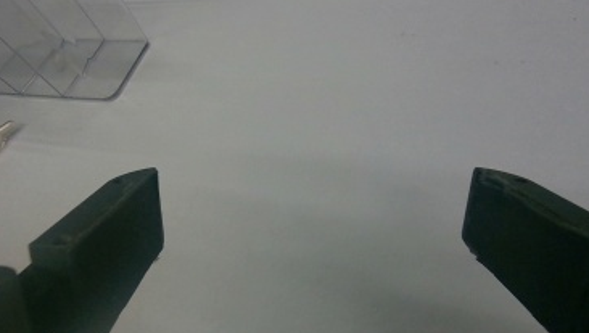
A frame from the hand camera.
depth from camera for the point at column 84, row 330 It's about 6.2 centimetres away.
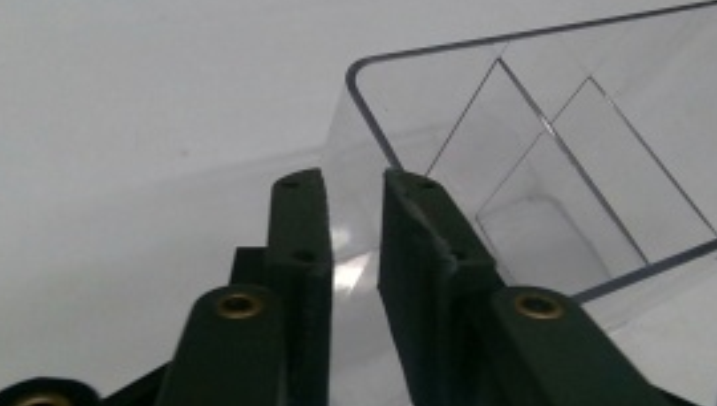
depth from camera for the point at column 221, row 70 It's about 24.6 centimetres away.
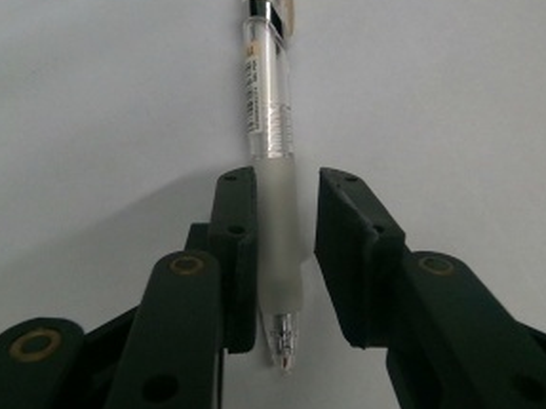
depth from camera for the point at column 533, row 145 It's about 14.1 centimetres away.
